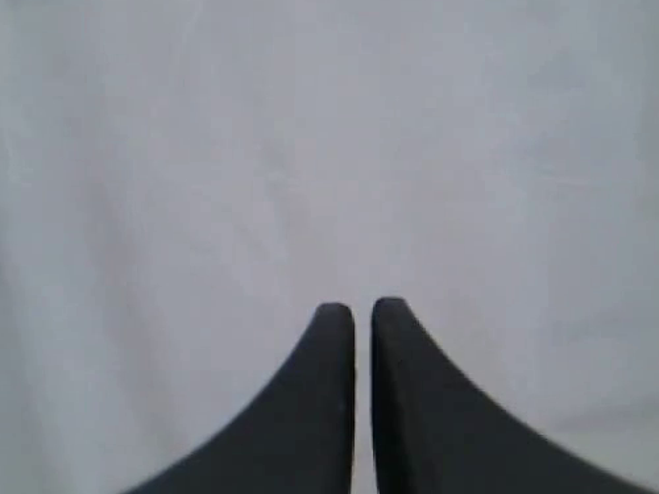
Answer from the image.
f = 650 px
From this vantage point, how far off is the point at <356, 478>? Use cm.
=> 72.8cm, roughly.
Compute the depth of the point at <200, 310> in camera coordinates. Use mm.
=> About 707mm.
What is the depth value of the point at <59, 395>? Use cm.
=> It's roughly 73.6cm from the lens.
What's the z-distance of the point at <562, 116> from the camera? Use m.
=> The point at <562, 116> sits about 0.644m away.
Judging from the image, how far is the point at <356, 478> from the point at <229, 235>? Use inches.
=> Approximately 11.7in.
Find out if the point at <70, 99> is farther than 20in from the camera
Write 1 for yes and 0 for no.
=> 1
